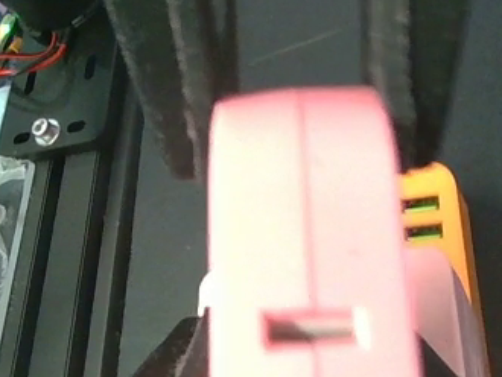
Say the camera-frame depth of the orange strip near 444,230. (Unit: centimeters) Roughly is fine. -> 19
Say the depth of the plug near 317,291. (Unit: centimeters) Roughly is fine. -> 5
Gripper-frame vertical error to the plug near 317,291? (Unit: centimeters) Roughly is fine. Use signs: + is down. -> -4
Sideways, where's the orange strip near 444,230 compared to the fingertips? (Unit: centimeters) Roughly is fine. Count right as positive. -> 5
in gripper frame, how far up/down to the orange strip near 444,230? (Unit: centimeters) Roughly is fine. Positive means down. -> 4
